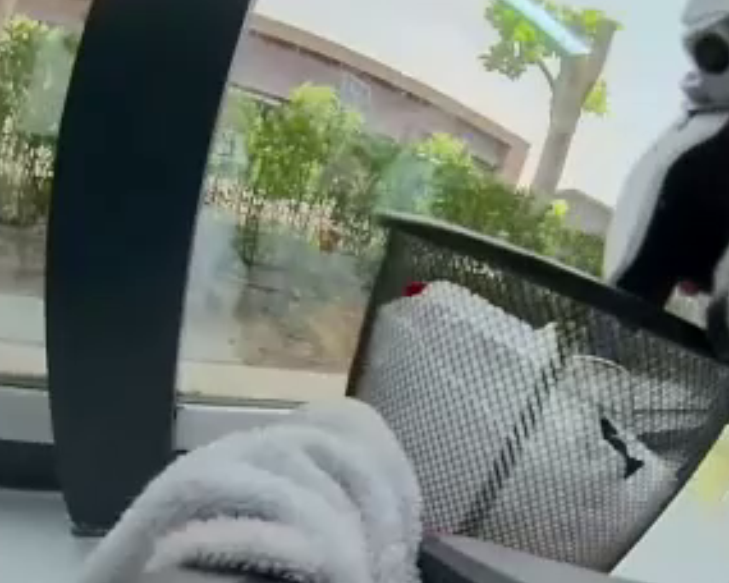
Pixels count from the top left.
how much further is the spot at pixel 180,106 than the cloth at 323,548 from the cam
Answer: 4.0 in
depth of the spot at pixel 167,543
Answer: 2.8 in
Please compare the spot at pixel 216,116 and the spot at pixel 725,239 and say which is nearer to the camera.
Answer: the spot at pixel 725,239
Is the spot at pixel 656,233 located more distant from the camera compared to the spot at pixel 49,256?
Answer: no
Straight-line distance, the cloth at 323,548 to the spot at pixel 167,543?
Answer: 1.5 in
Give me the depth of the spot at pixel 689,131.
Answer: 5.6 in
